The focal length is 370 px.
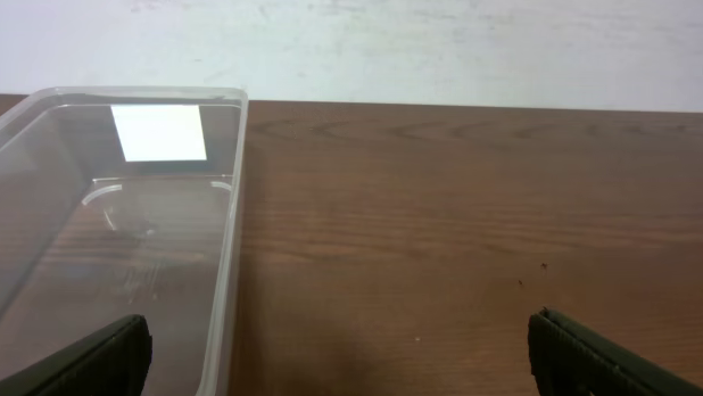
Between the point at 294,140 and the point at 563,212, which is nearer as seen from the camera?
the point at 563,212

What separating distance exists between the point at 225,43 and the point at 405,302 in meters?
0.45

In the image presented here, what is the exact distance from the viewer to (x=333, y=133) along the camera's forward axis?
1.706 ft

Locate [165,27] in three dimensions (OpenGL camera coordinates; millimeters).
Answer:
(-261, 239, -515)

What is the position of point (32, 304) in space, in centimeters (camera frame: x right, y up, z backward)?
(-23.4, -7.8, -26.8)

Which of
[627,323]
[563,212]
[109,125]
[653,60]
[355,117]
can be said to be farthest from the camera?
[653,60]

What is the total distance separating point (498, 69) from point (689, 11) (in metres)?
0.31

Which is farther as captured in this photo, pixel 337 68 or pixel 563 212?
pixel 337 68

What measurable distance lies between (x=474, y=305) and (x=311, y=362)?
0.456ft

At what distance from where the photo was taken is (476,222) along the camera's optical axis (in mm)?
385

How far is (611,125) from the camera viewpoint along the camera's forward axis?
2.033 feet

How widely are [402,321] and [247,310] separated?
0.12 metres

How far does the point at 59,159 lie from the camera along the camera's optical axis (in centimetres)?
34.3

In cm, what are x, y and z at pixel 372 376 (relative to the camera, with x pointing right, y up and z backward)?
(1.4, -11.9, -24.6)

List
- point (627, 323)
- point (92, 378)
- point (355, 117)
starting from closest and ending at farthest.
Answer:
point (92, 378)
point (627, 323)
point (355, 117)

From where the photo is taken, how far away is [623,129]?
0.61 metres

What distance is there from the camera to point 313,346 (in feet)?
0.85

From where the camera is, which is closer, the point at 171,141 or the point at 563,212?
the point at 171,141

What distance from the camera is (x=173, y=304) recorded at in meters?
0.28

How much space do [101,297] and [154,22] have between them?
0.40 meters

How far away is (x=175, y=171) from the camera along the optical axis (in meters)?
0.40

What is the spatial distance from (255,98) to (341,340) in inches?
17.38

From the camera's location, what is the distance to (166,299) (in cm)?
28.1
